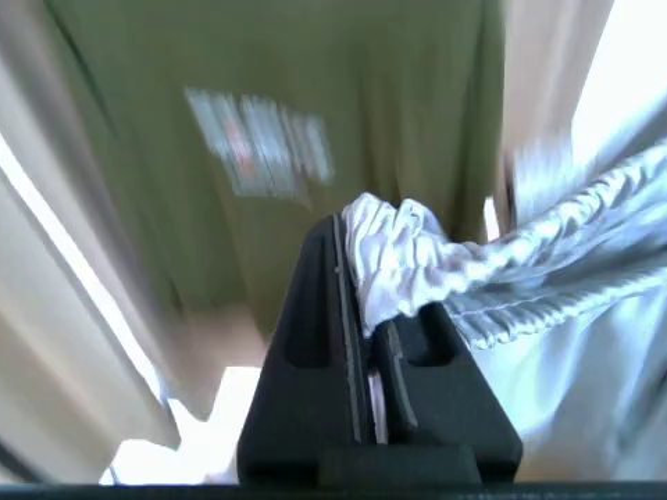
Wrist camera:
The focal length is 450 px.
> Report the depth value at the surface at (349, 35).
35.3 cm.
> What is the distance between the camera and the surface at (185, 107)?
44.9 cm.
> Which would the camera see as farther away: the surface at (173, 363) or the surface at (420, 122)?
The surface at (173, 363).
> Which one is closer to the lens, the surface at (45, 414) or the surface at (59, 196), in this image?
The surface at (59, 196).
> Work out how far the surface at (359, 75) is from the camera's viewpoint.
37.4 cm.
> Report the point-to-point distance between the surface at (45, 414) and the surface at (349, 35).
73.8 cm.
